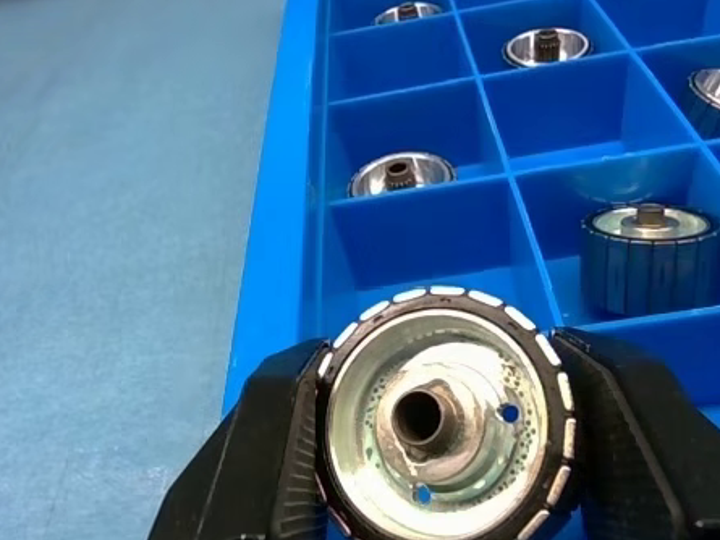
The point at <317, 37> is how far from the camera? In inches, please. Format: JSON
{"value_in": 8.4}
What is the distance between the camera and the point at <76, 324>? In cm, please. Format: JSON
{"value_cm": 22.5}
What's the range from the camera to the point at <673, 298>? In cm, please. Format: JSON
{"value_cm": 14.9}
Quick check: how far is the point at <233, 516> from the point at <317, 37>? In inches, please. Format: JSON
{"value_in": 7.1}
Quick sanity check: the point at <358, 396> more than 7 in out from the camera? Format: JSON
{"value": false}
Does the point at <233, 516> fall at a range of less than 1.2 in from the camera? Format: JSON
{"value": false}
